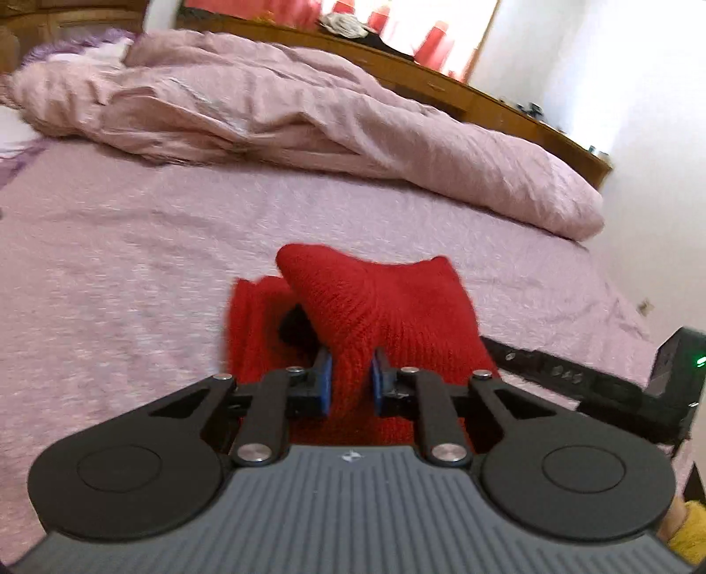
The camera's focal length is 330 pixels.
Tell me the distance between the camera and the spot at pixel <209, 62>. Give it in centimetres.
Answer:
69.9 cm
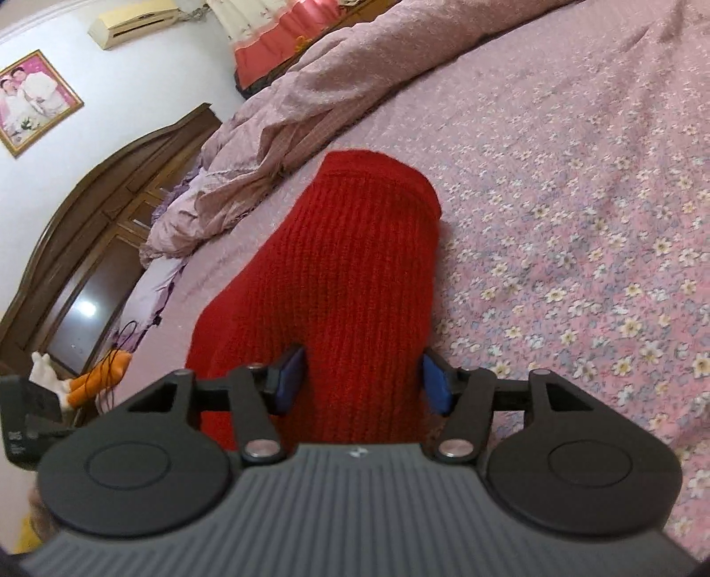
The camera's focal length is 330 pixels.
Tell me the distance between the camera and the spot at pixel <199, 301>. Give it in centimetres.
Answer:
60.0 cm
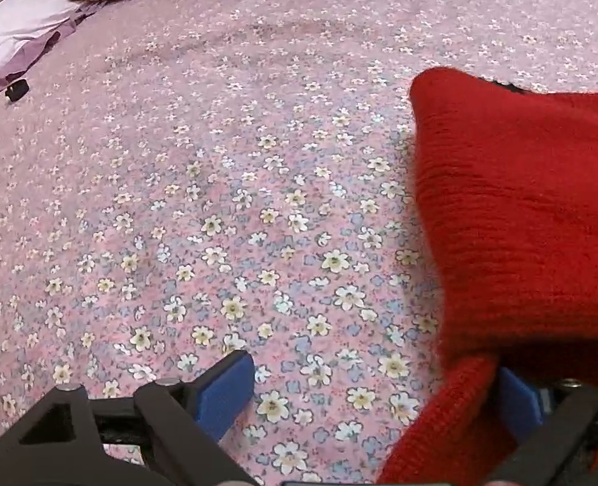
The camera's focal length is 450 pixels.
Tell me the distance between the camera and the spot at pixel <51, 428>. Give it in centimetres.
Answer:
8.3 cm
